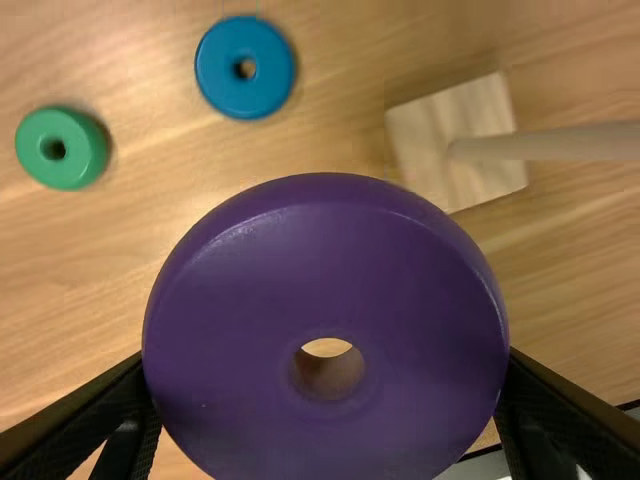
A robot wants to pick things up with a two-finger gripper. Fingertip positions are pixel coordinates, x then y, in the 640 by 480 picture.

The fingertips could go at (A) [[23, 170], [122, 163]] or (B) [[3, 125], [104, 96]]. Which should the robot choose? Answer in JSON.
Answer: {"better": "A", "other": "slips"}

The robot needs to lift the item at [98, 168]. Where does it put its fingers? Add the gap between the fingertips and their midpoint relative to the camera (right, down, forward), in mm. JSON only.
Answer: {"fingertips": [[63, 94], [76, 203]], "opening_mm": 77, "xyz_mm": [-182, -63, 279]}

